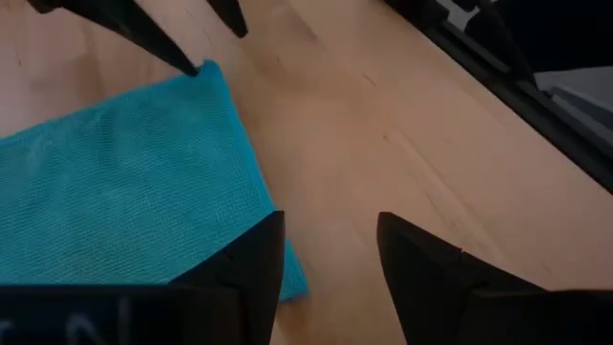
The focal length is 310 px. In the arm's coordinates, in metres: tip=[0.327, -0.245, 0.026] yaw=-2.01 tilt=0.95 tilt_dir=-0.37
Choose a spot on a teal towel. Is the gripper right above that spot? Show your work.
Teal towel: pixel (132, 188)
Spot straight below the gripper: (339, 256)
Offset right in the image ≈ -0.104 m
Offset up in the image ≈ 0.037 m
Image right, in the arm's axes = (cos(yaw), sin(yaw)) = (cos(-2.01), sin(-2.01)) = (-0.425, -0.905)
Image up, in the arm's axes = (-sin(yaw), cos(yaw)) = (0.905, -0.425)
Move = offset right × image right + offset up × image up = -0.104 × (-0.425, -0.905) + 0.037 × (0.905, -0.425) = (0.078, 0.078) m
New position = tip + move = (0.327, -0.245) + (0.078, 0.078) = (0.405, -0.167) m
Length of the move = √(0.078² + 0.078²) = 0.110 m
Lined up (within 0.02 m)? 0.110 ≥ 0.02, so no
